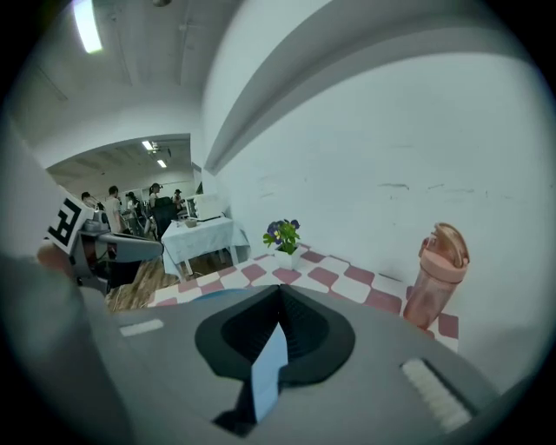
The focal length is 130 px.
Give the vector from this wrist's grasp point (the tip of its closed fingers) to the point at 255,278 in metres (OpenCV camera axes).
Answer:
(-0.063, 0.120, 0.257)

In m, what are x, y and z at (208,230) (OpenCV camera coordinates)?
(-0.577, 0.088, 0.977)

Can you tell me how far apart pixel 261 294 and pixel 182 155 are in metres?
6.533

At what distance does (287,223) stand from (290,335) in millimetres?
312

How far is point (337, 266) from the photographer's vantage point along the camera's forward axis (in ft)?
1.249

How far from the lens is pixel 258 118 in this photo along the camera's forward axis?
0.672 meters

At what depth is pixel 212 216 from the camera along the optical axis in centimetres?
125.6

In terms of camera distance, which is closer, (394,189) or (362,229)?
(394,189)

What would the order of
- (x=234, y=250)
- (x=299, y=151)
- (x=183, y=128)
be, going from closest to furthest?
(x=299, y=151)
(x=234, y=250)
(x=183, y=128)

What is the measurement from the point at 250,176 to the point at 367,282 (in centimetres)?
87.7

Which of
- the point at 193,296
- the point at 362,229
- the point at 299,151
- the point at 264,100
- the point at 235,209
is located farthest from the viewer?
the point at 235,209

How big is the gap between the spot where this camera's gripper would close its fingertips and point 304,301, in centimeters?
3.8

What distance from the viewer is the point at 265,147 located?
0.674 m

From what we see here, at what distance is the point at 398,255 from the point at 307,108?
0.575 metres

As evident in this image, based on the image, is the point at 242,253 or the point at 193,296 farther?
the point at 242,253

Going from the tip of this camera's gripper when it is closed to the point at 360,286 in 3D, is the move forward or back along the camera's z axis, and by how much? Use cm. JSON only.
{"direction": "forward", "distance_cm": 17.6}

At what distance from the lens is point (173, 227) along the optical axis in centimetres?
104.9

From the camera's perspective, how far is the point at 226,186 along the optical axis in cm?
143.3

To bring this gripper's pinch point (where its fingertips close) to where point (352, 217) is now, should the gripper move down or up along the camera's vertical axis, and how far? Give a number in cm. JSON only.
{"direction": "up", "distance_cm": 5.9}

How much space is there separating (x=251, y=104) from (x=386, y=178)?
0.736m

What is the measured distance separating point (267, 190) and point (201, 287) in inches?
22.69

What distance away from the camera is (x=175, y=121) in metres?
1.476

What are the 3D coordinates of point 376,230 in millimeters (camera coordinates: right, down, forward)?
(270, 31, 318)

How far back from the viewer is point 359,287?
0.282 meters

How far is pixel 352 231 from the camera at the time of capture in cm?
38.0

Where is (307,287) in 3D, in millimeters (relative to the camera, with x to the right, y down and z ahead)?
(73, 174, 312)

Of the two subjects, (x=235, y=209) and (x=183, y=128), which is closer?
(x=235, y=209)
